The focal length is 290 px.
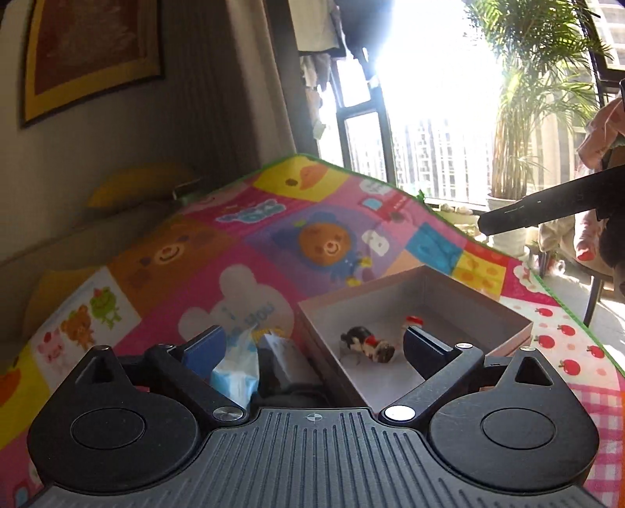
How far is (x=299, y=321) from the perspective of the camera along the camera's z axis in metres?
0.36

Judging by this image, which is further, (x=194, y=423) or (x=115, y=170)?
(x=115, y=170)

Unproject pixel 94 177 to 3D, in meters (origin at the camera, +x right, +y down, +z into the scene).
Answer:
(-0.891, -0.330, 0.913)

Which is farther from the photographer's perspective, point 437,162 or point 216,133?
point 437,162

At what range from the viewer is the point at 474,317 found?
31.7cm

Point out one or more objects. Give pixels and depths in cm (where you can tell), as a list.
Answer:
- black plush [285, 375]: 27.3 cm
- pink box [449, 291]: 36.1 cm
- small doll keychain [367, 346]: 32.6 cm
- blue-white tissue pack [238, 371]: 24.9 cm
- red-capped yogurt bottle [413, 321]

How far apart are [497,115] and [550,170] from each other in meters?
0.44

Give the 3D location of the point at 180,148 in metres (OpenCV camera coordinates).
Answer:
(-0.556, -0.458, 1.075)

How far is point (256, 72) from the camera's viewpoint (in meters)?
0.60

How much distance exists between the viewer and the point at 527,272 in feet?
1.49

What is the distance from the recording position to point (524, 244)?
1.45 m

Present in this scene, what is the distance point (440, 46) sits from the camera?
1.56 metres

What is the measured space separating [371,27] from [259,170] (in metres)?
1.51

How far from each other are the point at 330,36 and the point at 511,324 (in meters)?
1.93

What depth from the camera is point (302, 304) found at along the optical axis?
352 mm

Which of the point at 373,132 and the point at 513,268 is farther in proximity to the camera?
the point at 373,132

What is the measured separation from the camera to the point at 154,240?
443mm

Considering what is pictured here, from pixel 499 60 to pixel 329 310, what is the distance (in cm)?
176.8
